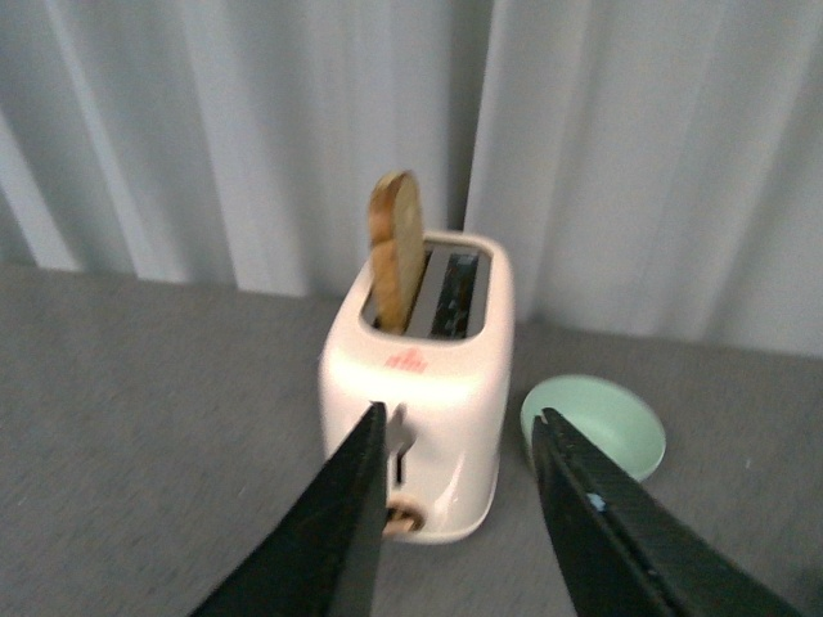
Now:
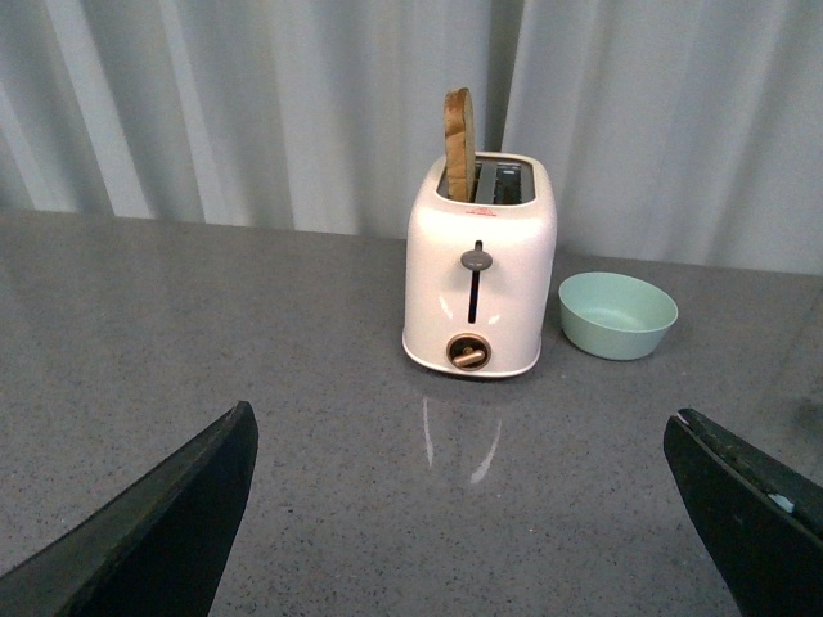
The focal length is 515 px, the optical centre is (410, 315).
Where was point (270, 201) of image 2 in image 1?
[209, 256]
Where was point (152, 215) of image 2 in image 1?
[79, 267]
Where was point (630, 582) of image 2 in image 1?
out of view
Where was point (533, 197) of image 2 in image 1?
[481, 324]
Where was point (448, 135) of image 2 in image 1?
[374, 243]
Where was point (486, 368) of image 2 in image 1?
[420, 534]
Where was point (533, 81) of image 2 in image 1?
[501, 139]
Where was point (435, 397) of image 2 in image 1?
hidden
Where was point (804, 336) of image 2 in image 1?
[818, 458]
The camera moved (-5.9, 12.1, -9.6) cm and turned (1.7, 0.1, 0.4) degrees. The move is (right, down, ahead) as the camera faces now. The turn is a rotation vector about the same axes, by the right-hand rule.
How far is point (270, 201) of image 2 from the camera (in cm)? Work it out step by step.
Match in image 1: (209, 256)
Lens distortion: small
Without the rotation = (209, 256) rotated by (-1.7, -0.1, -0.4) degrees = (208, 273)
Shift in y = 273 - 201 = 72 px
Pixels from centre = 273 - 315 = -42 px
Depth = (focal length * move down - pixels from centre * move ahead) / shift = (515 * 12.1 - (-42) * (-9.6)) / 72 = (6231.5 - 403.2) / 72 = 5828.3 / 72 = 80.9 cm
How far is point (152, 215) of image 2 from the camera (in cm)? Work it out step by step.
Match in image 1: (79, 267)
Lens distortion: small
Without the rotation = (79, 267) rotated by (-1.7, -0.1, -0.4) degrees = (78, 285)
Shift in x = 78 - 152 = -74 px
Pixels from centre = 78 - 410 = -332 px
Depth = (focal length * move right - pixels from centre * move ahead) / shift = (515 * (-5.9) - (-332) * (-9.6)) / (-74) = (-3038.5 - 3187.2) / (-74) = -6225.7 / (-74) = 84.1 cm
